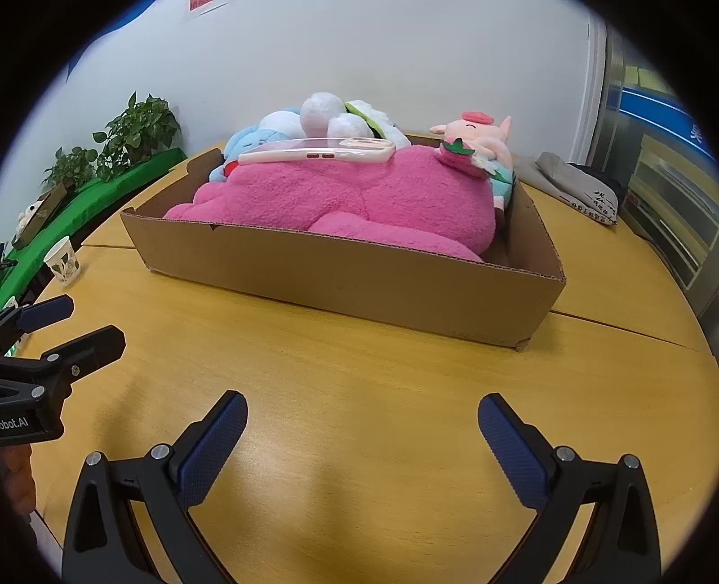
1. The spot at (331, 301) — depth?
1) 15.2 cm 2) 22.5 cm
2)
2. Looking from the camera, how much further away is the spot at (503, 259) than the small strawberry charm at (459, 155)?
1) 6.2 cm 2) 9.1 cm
2)
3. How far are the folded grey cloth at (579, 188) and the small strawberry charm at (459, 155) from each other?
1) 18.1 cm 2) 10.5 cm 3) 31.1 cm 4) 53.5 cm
4)
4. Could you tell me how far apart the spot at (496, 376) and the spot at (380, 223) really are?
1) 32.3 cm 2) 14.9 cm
2)
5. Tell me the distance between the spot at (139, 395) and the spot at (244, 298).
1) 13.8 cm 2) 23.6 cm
1)
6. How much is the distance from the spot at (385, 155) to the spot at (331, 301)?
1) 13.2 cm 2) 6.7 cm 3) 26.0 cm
1)
